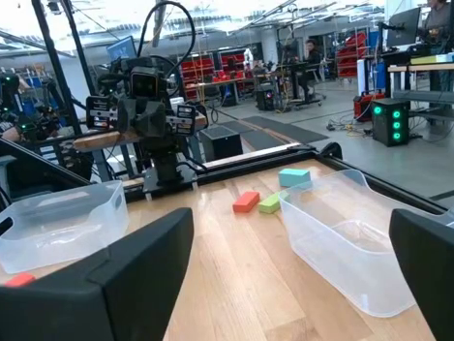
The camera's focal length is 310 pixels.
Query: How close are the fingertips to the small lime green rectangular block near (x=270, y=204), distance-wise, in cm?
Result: 44.2
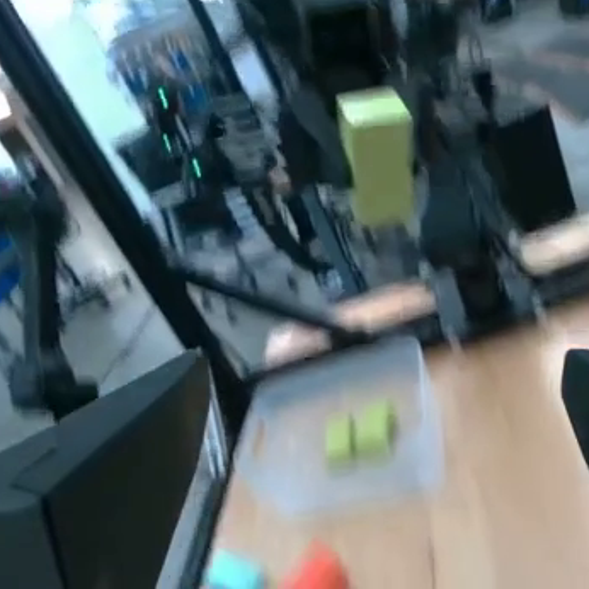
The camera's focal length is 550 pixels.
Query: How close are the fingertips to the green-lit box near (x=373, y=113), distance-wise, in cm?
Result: 18.0
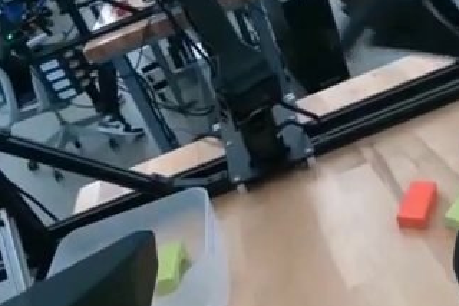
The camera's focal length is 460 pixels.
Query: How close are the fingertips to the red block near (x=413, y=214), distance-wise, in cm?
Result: 41.0
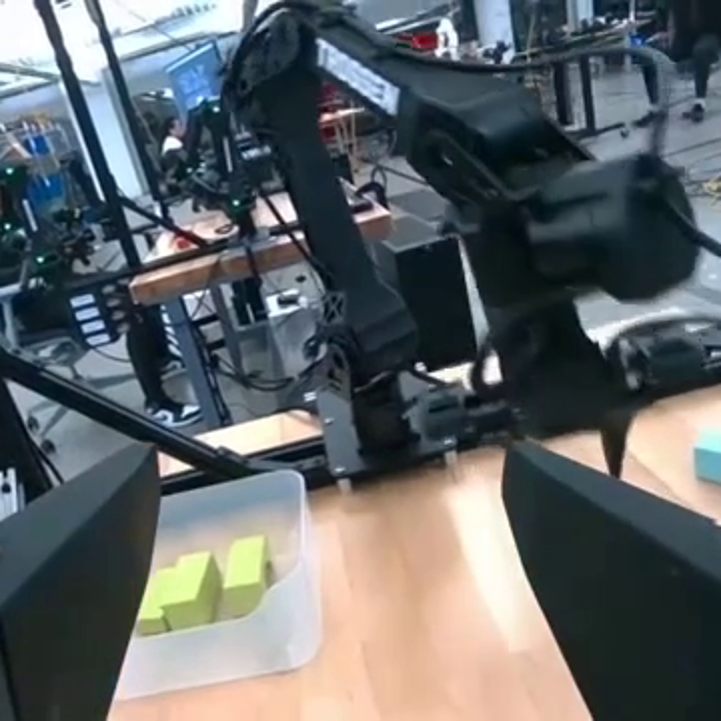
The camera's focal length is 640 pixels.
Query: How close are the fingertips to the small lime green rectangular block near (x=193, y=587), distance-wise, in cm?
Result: 42.9
